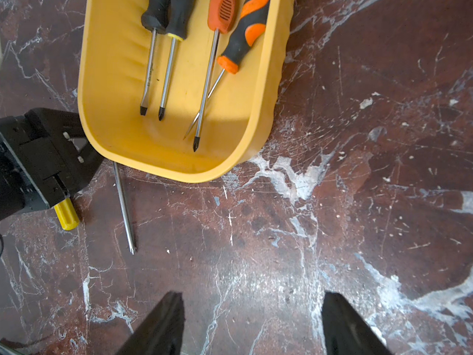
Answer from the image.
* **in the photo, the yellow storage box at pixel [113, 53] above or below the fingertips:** above
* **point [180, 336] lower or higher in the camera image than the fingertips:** lower
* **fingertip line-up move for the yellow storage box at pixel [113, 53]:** 124 millimetres to the left, then 69 millimetres up
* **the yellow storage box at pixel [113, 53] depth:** 221 millimetres
